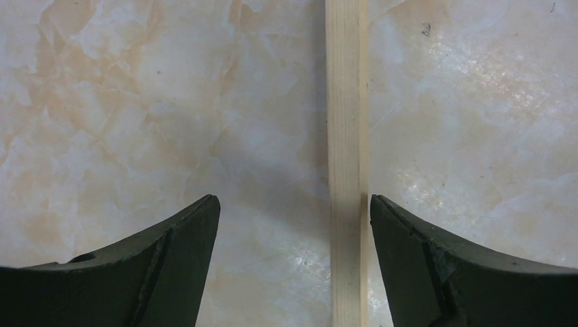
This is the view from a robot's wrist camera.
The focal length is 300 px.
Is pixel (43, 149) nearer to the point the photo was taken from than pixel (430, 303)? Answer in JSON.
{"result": false}
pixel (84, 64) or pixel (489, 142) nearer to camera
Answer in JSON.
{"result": "pixel (489, 142)"}
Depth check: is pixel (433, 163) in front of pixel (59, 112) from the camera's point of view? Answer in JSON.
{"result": true}
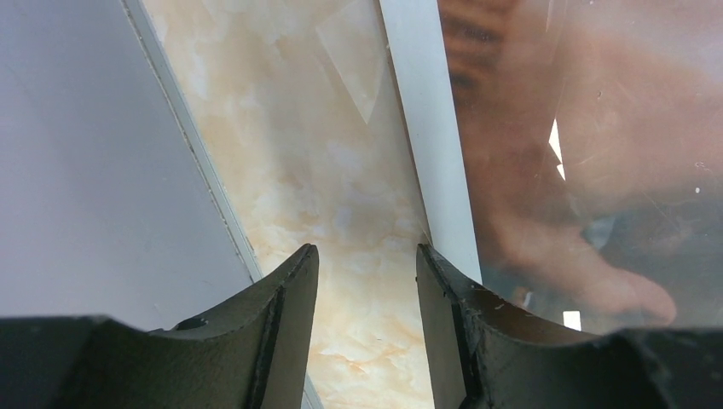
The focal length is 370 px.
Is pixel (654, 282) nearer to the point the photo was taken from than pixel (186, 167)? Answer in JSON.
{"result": true}
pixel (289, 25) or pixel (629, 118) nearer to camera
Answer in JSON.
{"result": "pixel (629, 118)"}
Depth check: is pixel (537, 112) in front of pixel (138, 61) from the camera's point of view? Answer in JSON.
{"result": true}
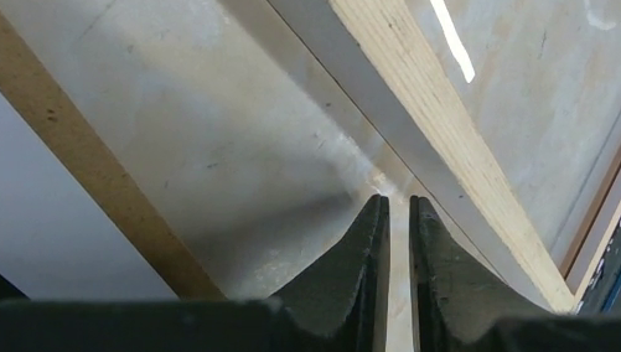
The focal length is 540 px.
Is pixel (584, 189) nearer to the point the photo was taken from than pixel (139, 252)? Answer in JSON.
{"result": false}
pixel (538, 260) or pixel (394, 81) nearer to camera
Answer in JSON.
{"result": "pixel (394, 81)"}
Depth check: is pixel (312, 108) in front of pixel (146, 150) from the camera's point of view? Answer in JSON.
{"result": false}
